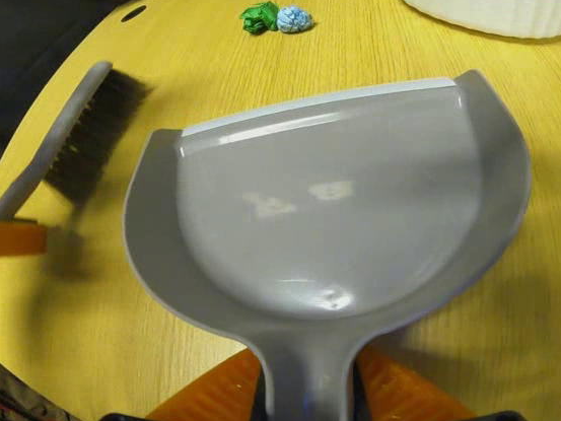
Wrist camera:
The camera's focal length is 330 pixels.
Quick one: depth of the spot at 389,303? Give it in cm. A rough figure will do.
=> 14 centimeters
Depth reading at the grey dustpan at 327,197? Give it in cm. A rough figure will do. (Use 'not visible' if it's out of view.)
=> 17 centimeters
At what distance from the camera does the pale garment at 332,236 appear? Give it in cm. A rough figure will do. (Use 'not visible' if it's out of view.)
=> not visible
Can you see the green paper ball? (Y/N)
=> Y
